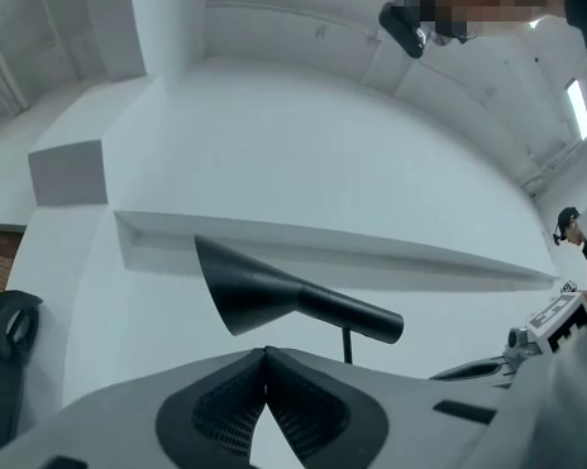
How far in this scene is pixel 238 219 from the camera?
0.54 meters

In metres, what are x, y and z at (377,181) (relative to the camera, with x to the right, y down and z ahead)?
(0.338, -0.213, 0.754)

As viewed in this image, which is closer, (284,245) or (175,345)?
(175,345)

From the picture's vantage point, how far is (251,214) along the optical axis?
55.2 cm

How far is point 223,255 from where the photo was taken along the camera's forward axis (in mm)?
197

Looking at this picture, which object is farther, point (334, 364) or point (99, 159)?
point (99, 159)

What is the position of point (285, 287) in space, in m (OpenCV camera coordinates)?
(-0.009, 0.063, 0.221)

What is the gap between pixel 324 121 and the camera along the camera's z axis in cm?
86.6

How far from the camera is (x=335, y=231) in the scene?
624 mm

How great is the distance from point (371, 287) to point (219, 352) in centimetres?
61.0

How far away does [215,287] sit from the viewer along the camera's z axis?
174mm

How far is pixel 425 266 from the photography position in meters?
0.89

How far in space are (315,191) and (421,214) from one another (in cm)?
47.9

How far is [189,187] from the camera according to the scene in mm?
536

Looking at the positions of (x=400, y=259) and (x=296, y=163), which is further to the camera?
(x=400, y=259)

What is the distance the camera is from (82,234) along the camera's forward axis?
35.7cm

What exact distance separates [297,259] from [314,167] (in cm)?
34.3

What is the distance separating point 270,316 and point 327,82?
1486 millimetres

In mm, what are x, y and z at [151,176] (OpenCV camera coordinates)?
(-465, -209, 521)

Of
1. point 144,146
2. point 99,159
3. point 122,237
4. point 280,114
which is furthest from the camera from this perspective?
point 280,114

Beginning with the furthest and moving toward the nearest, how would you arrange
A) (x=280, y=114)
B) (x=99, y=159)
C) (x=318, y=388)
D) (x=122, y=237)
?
(x=280, y=114), (x=122, y=237), (x=99, y=159), (x=318, y=388)

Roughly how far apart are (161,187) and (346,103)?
3.609 ft

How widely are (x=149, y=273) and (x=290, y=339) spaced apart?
53.0cm
